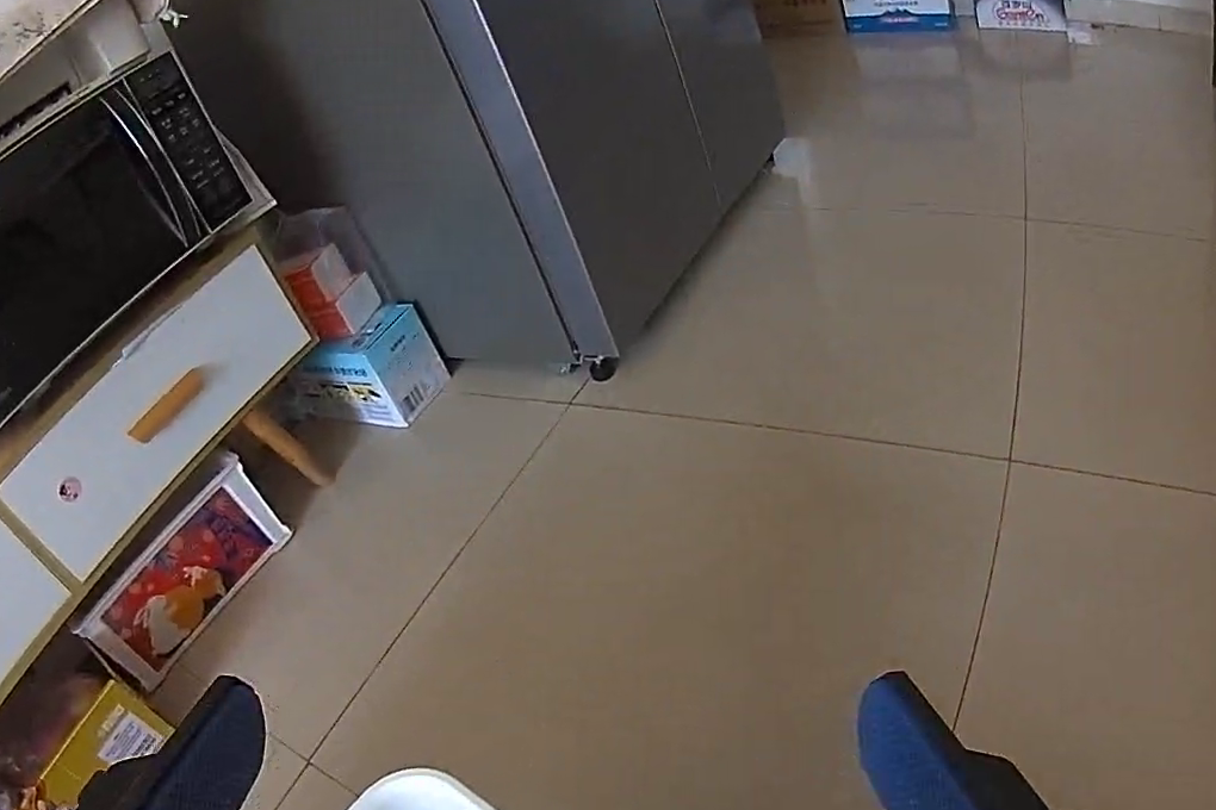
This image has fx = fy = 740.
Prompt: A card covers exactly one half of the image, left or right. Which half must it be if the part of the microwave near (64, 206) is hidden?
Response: left

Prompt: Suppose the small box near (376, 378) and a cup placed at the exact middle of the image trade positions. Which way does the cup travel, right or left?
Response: left

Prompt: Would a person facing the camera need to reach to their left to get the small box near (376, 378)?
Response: no

